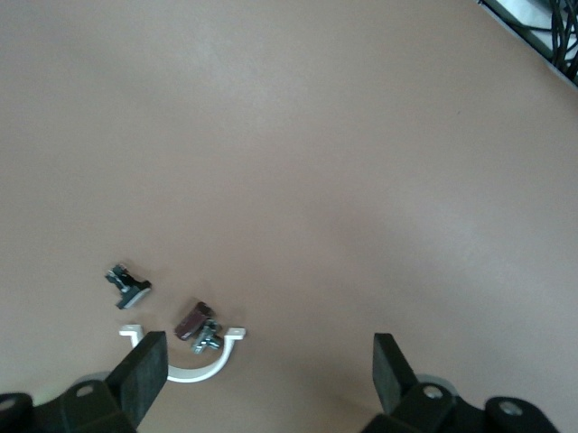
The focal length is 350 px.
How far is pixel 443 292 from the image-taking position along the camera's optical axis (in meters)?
0.541

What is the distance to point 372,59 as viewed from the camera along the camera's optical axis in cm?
47.2

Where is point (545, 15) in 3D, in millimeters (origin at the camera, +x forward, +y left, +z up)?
(447, -325, 263)

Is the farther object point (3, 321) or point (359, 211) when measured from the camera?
point (3, 321)

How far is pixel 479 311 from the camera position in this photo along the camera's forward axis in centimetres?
54.6

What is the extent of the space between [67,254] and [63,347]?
6.65 inches

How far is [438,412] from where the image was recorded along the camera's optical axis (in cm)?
9.5

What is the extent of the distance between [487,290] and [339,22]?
45.0cm

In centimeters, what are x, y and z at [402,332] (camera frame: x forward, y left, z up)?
(55.9, -17.7, -18.0)

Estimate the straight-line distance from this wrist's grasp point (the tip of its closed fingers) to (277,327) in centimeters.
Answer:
41.6

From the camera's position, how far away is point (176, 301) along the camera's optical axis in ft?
1.844

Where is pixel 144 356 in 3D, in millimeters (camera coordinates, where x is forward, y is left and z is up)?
(126, 54, -50)

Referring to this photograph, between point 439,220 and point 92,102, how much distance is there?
1.749 ft

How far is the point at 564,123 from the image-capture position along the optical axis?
480mm

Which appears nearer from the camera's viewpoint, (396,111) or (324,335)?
(396,111)

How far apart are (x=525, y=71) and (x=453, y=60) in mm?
97

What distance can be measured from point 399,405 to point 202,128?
46.9 centimetres

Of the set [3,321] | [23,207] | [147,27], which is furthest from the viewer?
[3,321]

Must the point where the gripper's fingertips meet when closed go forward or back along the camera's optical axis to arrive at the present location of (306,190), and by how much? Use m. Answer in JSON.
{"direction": "forward", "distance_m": 0.351}

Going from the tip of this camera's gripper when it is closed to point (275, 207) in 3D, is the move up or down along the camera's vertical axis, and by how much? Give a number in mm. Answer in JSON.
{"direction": "up", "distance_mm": 81}

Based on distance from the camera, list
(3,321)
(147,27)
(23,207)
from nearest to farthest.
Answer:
(147,27), (23,207), (3,321)

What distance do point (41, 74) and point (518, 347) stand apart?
0.832m

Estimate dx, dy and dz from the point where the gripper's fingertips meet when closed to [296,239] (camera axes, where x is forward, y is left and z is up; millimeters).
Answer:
(368, -18, 33)

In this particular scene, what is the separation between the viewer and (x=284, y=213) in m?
0.524

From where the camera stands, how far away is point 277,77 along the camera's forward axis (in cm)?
48.2

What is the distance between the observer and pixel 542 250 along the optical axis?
1.708 ft

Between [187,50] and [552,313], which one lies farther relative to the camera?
[552,313]
